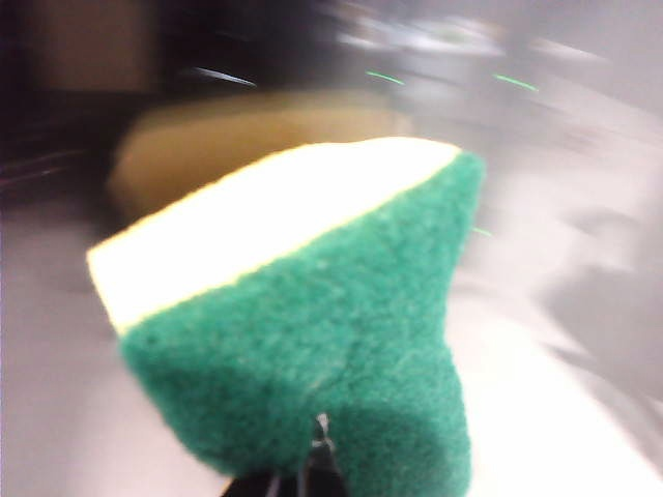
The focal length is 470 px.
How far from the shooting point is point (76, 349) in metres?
0.73

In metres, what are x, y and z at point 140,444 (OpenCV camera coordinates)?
(-0.257, 0.250, 0.606)

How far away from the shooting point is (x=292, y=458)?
0.08 metres

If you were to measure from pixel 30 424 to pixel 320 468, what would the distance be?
69.5 centimetres

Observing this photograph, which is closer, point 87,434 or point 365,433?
point 365,433

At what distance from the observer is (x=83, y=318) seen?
0.79 m

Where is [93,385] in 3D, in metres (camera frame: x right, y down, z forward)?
(-0.354, 0.195, 0.678)

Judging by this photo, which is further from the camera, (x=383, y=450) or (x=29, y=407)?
(x=29, y=407)

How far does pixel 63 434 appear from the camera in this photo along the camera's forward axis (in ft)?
2.00

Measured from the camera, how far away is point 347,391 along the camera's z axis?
0.09 meters

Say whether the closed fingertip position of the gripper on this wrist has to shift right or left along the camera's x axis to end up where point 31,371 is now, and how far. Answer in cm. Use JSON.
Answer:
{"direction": "left", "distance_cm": 44.0}

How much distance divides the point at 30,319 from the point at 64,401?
20.0 cm

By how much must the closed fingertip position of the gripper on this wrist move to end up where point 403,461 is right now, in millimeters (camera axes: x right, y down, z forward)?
(23, 7, 5)

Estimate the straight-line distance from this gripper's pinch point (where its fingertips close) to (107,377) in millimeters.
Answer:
698

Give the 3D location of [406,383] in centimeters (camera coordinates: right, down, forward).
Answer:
(1.3, 2.7, 9.4)

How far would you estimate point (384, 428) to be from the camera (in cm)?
9.5

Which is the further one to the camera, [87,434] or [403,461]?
[87,434]

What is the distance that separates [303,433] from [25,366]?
2.551 ft

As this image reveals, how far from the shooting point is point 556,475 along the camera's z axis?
24.92 inches

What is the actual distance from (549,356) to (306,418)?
0.85 m

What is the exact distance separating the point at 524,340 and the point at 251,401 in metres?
0.87

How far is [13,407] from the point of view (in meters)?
0.63

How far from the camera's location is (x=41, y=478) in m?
0.56

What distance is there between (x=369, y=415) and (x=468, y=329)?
32.05 inches
